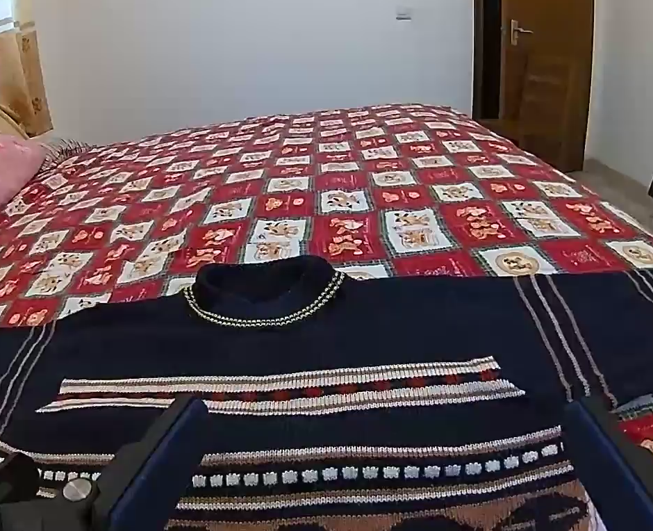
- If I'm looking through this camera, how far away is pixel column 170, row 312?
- 43 cm
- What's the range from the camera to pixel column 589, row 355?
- 32 cm
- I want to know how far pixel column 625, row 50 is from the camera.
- 198 cm
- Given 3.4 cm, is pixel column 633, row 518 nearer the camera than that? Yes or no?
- no
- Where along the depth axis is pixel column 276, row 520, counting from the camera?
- 25 cm
